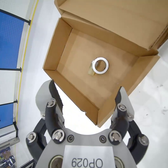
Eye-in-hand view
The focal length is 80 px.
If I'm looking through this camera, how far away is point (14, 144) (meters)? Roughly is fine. 3.03
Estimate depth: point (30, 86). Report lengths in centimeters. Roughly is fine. 191
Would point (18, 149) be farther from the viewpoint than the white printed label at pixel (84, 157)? Yes
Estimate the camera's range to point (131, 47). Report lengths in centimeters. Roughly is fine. 17
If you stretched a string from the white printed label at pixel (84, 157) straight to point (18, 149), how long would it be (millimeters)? 5219
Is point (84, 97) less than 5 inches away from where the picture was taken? No
